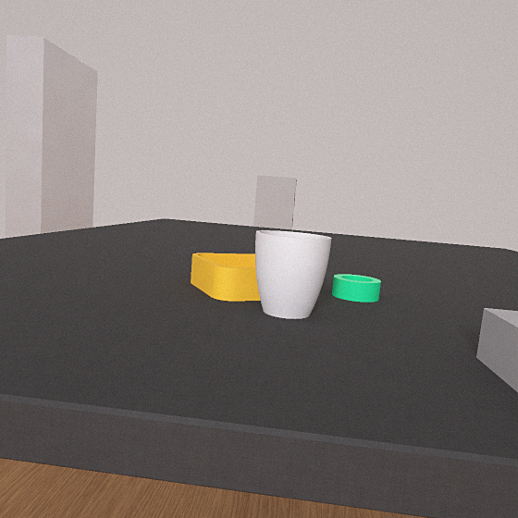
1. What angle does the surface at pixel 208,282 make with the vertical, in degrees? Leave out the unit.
0
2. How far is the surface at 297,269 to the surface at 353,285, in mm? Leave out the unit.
119
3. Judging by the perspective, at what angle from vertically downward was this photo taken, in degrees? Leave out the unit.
82
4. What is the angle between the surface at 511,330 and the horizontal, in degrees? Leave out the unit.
89
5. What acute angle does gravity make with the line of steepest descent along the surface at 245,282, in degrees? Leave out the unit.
0
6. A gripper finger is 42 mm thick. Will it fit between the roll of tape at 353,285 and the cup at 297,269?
Yes
